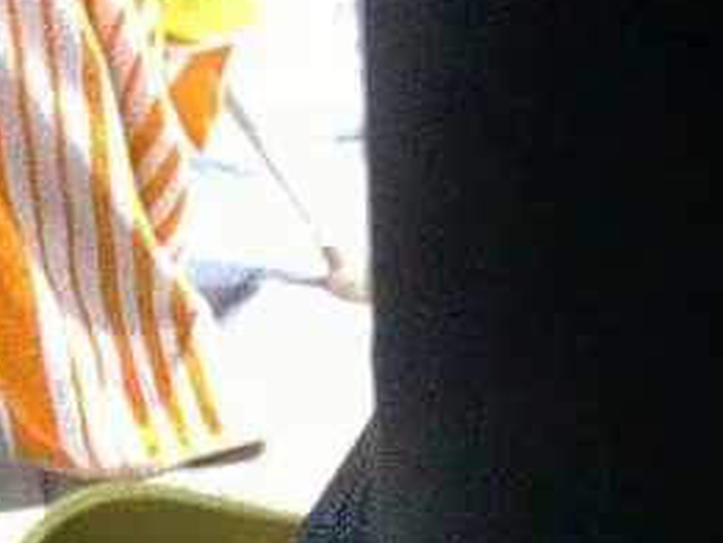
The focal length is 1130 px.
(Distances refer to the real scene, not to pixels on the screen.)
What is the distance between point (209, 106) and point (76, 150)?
203 mm

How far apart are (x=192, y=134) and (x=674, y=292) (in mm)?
1064

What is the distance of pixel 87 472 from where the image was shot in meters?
1.100

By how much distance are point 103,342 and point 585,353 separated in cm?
101.3

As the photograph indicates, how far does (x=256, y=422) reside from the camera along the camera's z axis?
1.156 meters

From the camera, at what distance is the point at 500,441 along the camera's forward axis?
6.6 cm

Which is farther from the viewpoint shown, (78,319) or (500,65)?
(78,319)

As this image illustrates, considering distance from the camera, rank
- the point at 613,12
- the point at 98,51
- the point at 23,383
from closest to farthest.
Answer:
the point at 613,12
the point at 98,51
the point at 23,383

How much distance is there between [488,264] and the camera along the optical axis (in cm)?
6.3

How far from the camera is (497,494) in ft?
0.220

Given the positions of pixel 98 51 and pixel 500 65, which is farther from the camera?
pixel 98 51

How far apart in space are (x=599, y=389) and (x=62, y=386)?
102.3cm

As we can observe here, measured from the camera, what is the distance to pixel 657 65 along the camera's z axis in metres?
0.058

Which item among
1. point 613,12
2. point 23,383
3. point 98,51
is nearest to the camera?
point 613,12

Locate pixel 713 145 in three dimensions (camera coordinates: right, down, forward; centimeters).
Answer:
(1.9, -0.7, 5.8)

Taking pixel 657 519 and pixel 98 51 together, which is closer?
pixel 657 519

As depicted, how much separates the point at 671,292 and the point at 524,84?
0.014m

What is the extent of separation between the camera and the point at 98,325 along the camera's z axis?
1.035 m

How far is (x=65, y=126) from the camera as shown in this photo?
3.022ft

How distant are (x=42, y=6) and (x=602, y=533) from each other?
0.867 meters

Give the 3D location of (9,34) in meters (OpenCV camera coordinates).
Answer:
(-0.258, -0.177, 0.863)

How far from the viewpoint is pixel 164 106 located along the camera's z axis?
3.332 feet

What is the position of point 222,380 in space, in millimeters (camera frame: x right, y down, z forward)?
(-134, 106, 1138)
